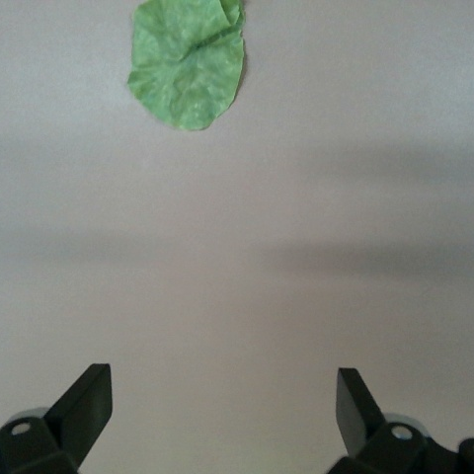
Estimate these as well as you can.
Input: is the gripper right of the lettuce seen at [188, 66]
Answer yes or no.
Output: Yes.
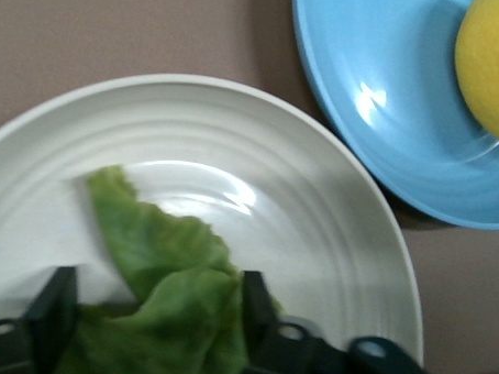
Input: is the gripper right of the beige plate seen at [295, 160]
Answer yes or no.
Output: No.
